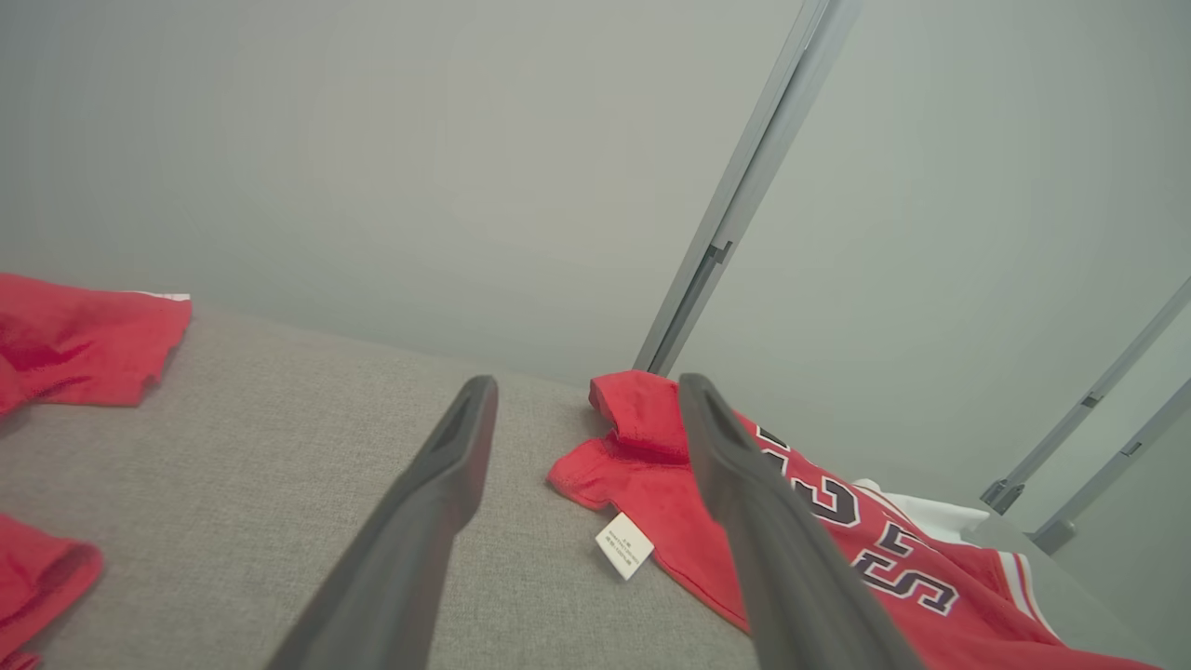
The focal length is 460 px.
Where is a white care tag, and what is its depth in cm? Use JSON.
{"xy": [626, 545], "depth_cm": 23.7}
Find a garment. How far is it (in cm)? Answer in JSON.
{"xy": [949, 587], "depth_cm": 28.7}
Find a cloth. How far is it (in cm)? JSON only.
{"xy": [88, 341], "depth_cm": 24.1}
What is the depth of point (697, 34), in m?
0.518
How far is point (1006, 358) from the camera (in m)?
0.874
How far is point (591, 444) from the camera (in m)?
0.308
